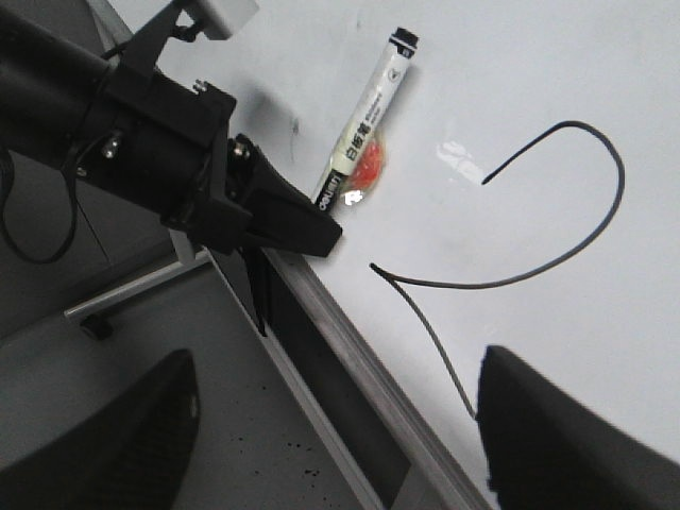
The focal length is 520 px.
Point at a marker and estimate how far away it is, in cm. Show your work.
Pixel: (395, 58)
Edge pixels: (320, 208), (409, 32)
Apparent size = sqrt((409 - 320)^2 + (208 - 32)^2) = 197 px
True size: about 10.7 cm
Depth = focal length * true size / apparent size = 520 * 10.7 / 197 = 28.2 cm
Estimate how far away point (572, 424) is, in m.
0.081
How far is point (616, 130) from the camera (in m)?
0.226
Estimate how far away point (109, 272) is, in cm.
124.1
